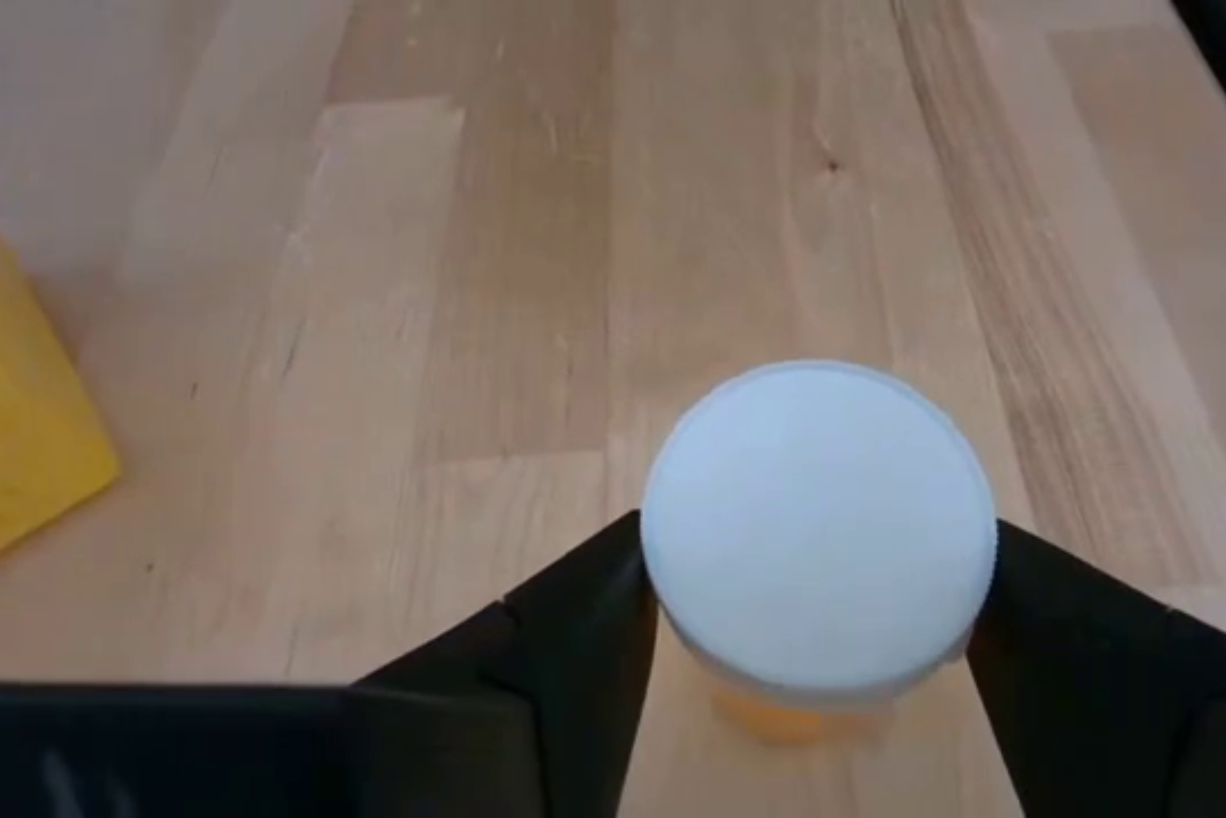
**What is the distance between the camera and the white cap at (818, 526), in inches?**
3 in

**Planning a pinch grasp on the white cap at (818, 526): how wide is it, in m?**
0.04 m

